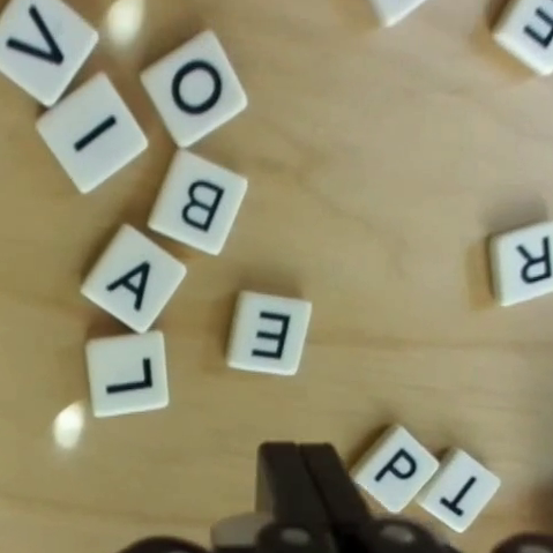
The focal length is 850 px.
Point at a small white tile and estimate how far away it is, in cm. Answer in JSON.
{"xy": [194, 87], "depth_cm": 18.6}
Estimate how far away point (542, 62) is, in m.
0.204
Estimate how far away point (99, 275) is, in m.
0.194
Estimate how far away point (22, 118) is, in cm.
18.4
